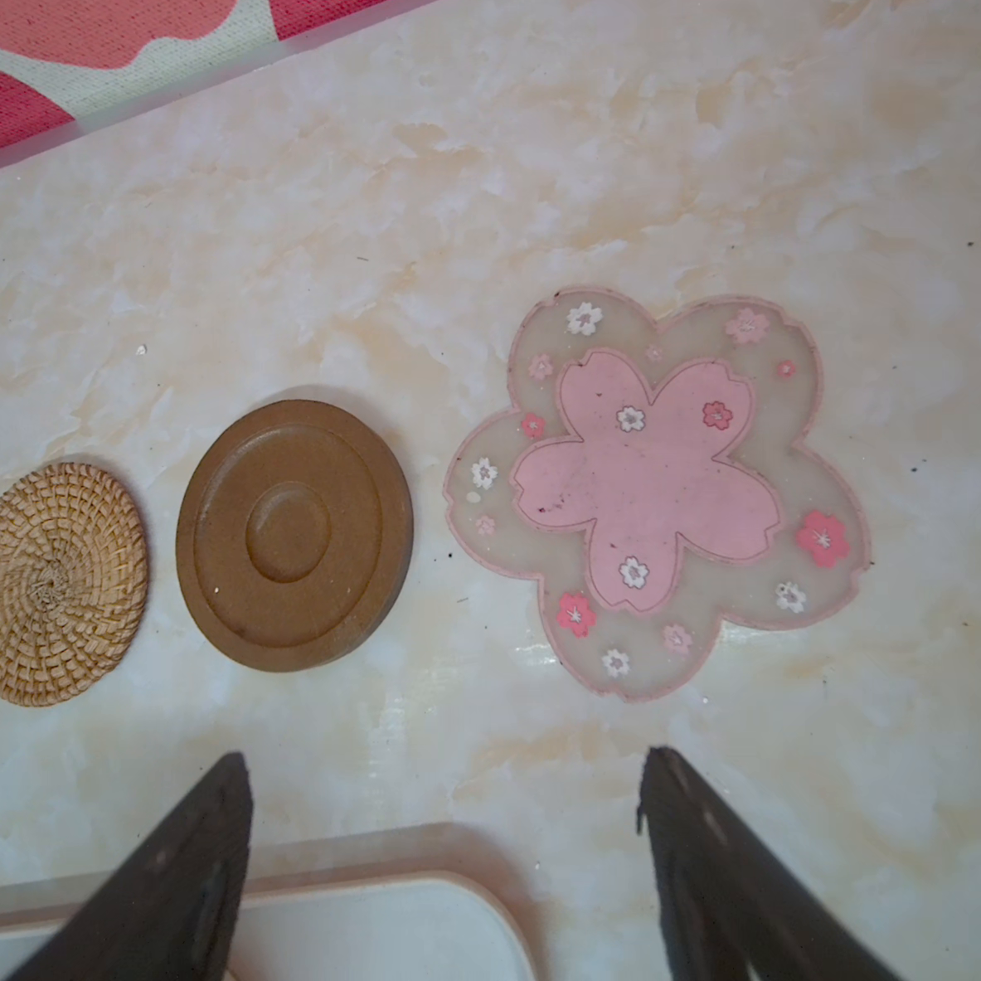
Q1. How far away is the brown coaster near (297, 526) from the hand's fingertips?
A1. Close to 0.164 m.

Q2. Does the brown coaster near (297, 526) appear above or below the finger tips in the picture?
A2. In the picture, the brown coaster near (297, 526) is above the finger tips.

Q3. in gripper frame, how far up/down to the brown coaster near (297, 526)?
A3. Shift 0.040 m down.

